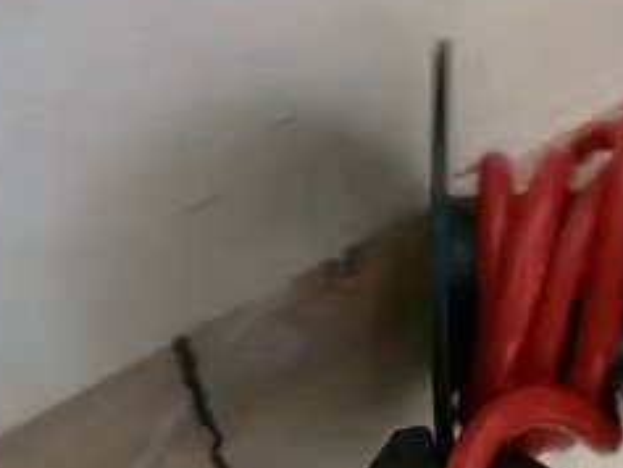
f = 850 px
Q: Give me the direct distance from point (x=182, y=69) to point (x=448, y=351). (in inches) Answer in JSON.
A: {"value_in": 2.0}
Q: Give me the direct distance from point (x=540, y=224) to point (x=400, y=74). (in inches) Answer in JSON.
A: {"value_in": 1.9}
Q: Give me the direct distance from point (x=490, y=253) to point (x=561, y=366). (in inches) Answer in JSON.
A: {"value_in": 0.6}
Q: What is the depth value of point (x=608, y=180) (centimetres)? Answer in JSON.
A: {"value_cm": 10.5}
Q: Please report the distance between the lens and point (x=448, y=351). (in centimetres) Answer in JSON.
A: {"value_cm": 10.3}
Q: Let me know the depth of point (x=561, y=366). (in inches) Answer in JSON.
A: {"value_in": 4.0}
